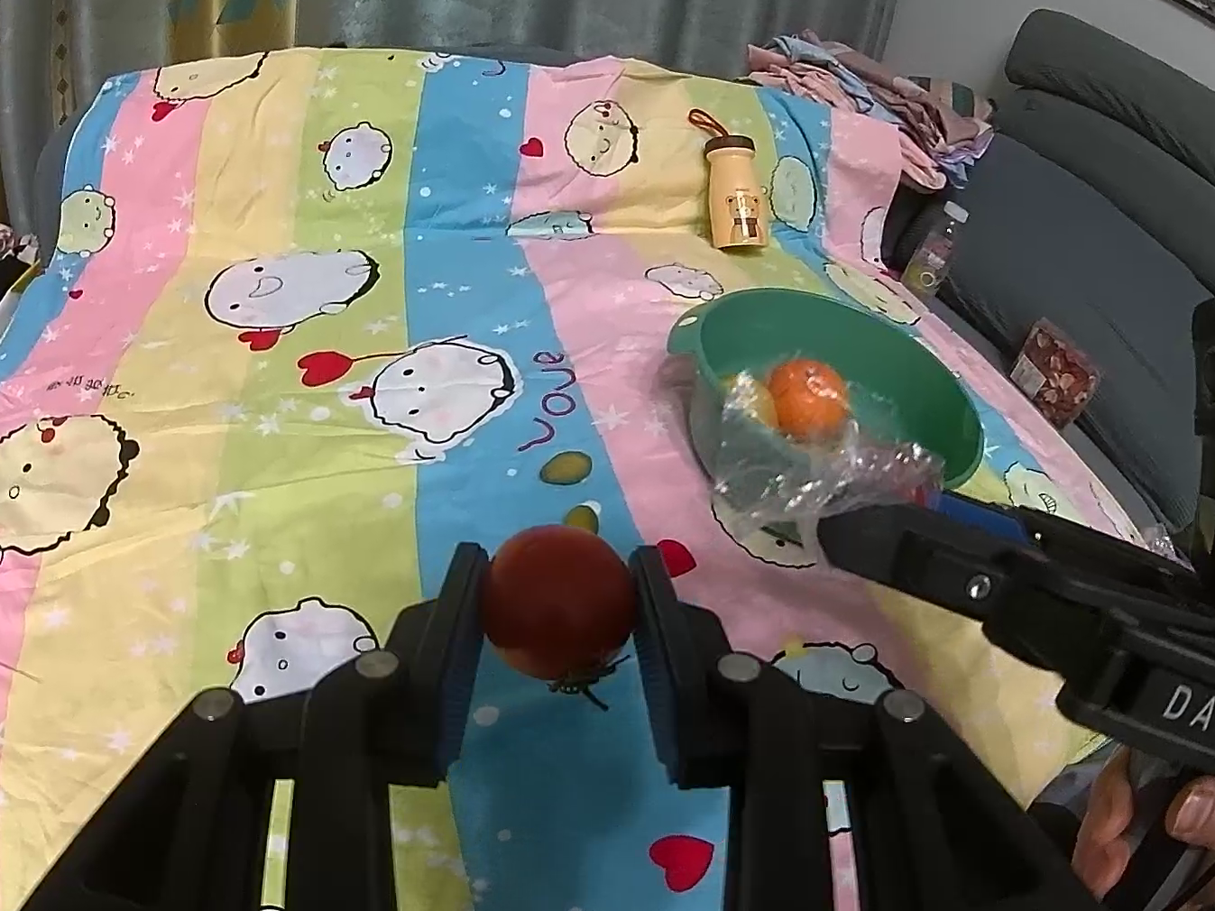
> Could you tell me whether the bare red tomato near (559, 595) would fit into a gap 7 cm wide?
Yep
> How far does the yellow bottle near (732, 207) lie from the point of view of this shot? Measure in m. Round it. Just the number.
0.59
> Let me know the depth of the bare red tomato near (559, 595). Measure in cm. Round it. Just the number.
10
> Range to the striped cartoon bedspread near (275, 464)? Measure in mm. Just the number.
297
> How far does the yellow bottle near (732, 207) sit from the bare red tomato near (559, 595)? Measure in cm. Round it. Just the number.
59
